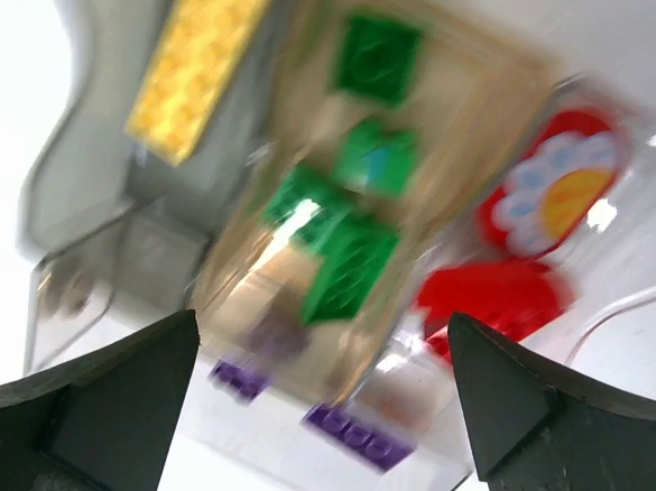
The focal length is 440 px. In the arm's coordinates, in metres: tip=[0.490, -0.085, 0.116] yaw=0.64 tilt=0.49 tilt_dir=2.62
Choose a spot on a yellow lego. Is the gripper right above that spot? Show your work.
Yellow lego: pixel (208, 33)
Going straight down, the gripper lands at: (358, 247)
Offset right in the image ≈ -0.072 m
Offset up in the image ≈ 0.093 m
Image right, in the arm's axes = (cos(yaw), sin(yaw)) = (cos(0.64), sin(0.64)) = (0.802, 0.597)
Image up, in the arm's axes = (-sin(yaw), cos(yaw)) = (-0.597, 0.802)
Move = offset right × image right + offset up × image up = -0.072 × (0.802, 0.597) + 0.093 × (-0.597, 0.802) = (-0.113, 0.032) m
Goal = tip + move = (0.490, -0.085) + (-0.113, 0.032) = (0.377, -0.053) m
Length of the move = √((-0.113)² + 0.032²) = 0.117 m
Lined up (within 0.02 m)? 0.117 ≥ 0.02, so no
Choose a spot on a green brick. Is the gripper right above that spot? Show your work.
Green brick: pixel (379, 51)
Going straight down, the gripper lands at: (358, 247)
Offset right in the image ≈ 0.006 m
Offset up in the image ≈ 0.085 m
Image right, in the arm's axes = (cos(yaw), sin(yaw)) = (cos(0.64), sin(0.64)) = (0.802, 0.597)
Image up, in the arm's axes = (-sin(yaw), cos(yaw)) = (-0.597, 0.802)
Move = offset right × image right + offset up × image up = 0.006 × (0.802, 0.597) + 0.085 × (-0.597, 0.802) = (-0.046, 0.072) m
Goal = tip + move = (0.490, -0.085) + (-0.046, 0.072) = (0.444, -0.013) m
Length of the move = √((-0.046)² + 0.072²) = 0.085 m
Lined up (within 0.02 m)? 0.085 ≥ 0.02, so no
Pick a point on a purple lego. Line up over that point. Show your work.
Purple lego: pixel (385, 451)
Going straight down, the gripper lands at: (358, 247)
Offset right in the image ≈ 0.018 m
Offset up in the image ≈ -0.137 m
Image right, in the arm's axes = (cos(yaw), sin(yaw)) = (cos(0.64), sin(0.64)) = (0.802, 0.597)
Image up, in the arm's axes = (-sin(yaw), cos(yaw)) = (-0.597, 0.802)
Move = offset right × image right + offset up × image up = 0.018 × (0.802, 0.597) + (-0.137) × (-0.597, 0.802) = (0.096, -0.099) m
Goal = tip + move = (0.490, -0.085) + (0.096, -0.099) = (0.586, -0.184) m
Length of the move = √(0.096² + (-0.099)²) = 0.138 m
Already lined up (within 0.02 m)? 0.138 ≥ 0.02, so no
